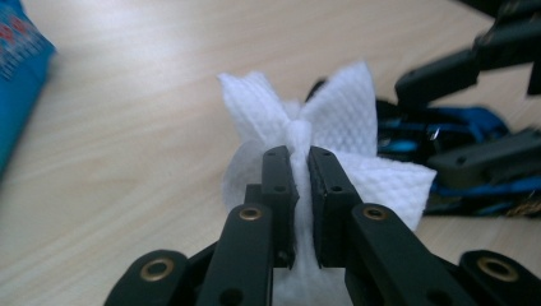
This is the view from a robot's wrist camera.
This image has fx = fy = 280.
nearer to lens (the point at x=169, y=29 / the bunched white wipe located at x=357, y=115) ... the bunched white wipe located at x=357, y=115
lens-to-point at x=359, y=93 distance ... 11.0 cm
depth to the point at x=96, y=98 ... 16.2 cm
